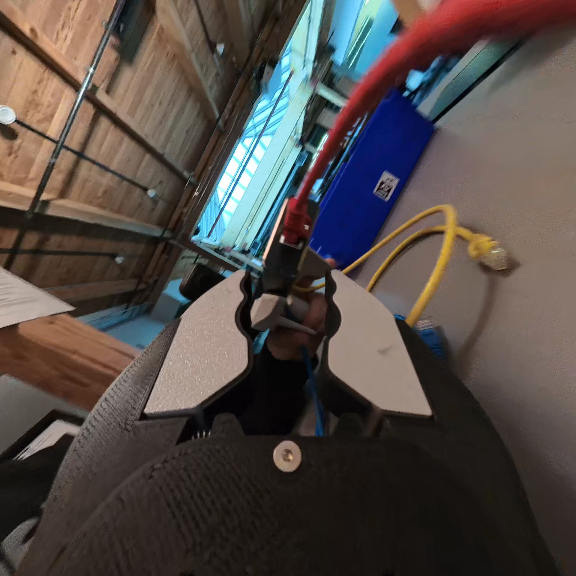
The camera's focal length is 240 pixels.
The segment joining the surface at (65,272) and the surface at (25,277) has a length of 0.53 metres.
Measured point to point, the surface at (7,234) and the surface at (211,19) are 4.02 metres apart.
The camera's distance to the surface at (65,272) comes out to 3.47 metres.
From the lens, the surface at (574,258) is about 0.12 metres away.
